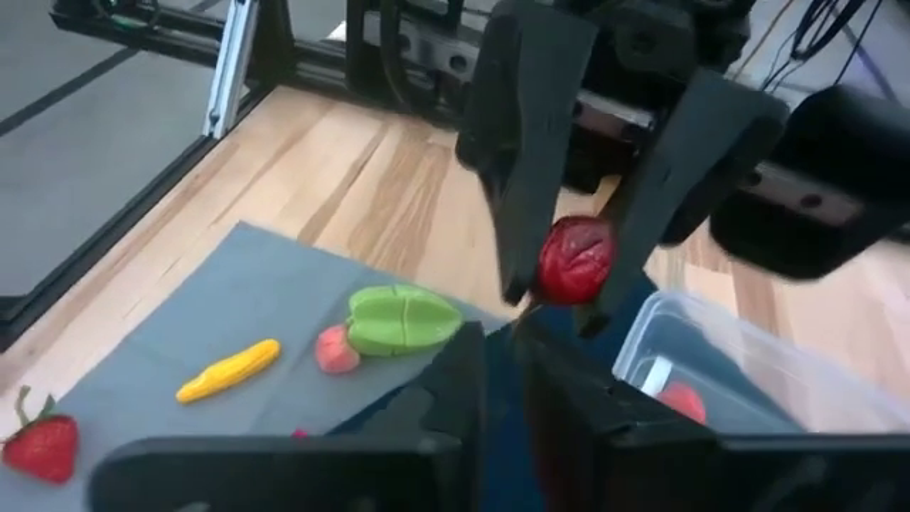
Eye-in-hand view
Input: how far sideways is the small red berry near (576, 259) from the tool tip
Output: 1.6 centimeters right
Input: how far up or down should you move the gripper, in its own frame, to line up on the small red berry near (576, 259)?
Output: 1.9 centimeters up
